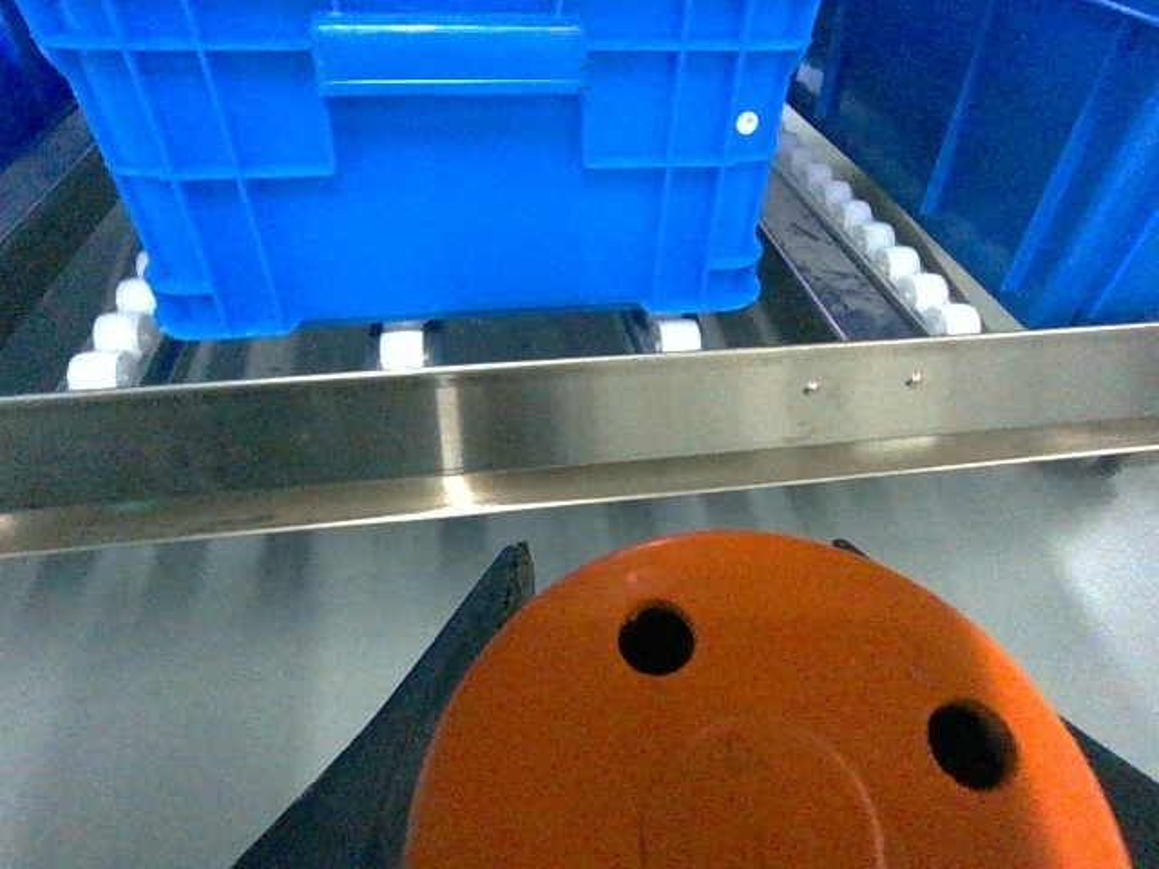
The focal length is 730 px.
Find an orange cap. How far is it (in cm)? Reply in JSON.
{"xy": [737, 701], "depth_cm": 7.0}
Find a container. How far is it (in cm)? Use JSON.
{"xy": [328, 162], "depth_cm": 30.4}
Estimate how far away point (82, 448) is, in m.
0.307
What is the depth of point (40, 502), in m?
0.321
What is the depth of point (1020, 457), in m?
0.427
